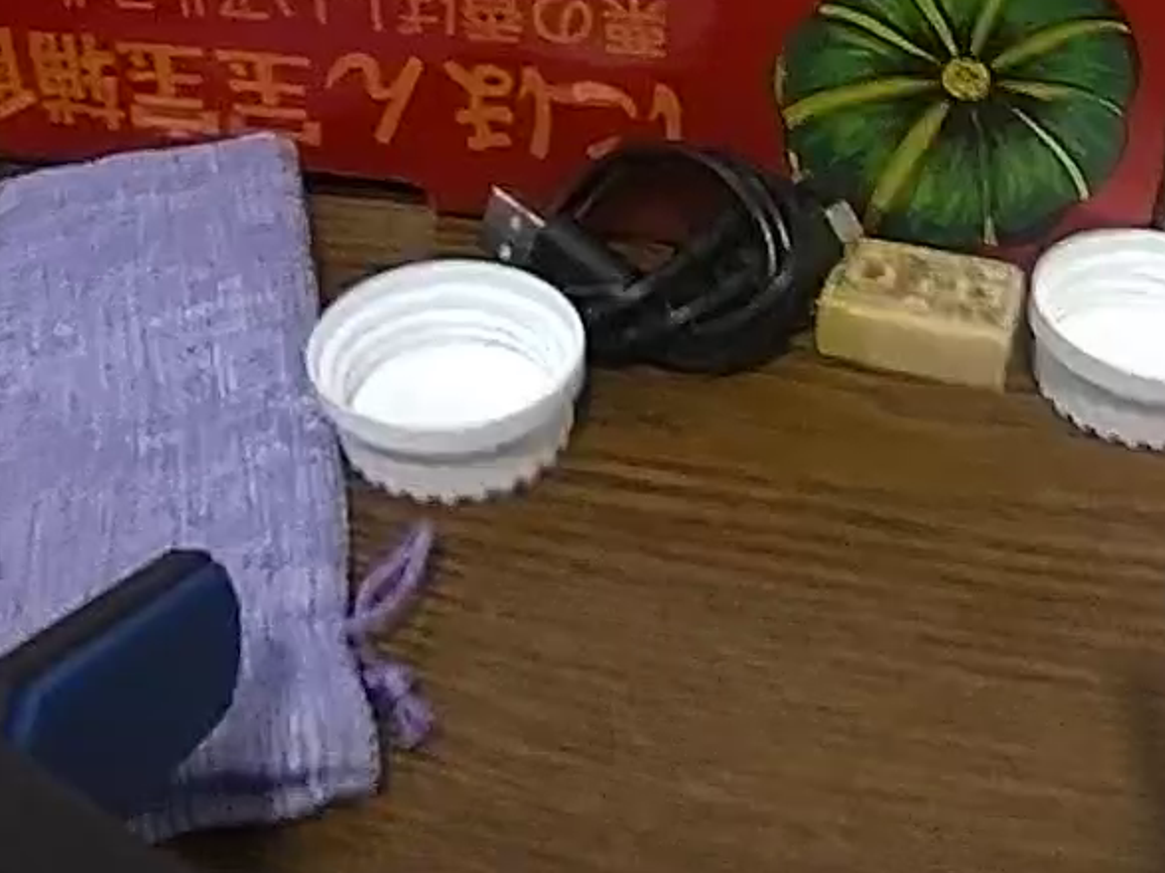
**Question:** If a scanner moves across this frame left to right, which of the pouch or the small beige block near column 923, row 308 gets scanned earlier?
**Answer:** the pouch

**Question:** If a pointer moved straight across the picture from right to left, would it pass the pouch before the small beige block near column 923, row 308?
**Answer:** no

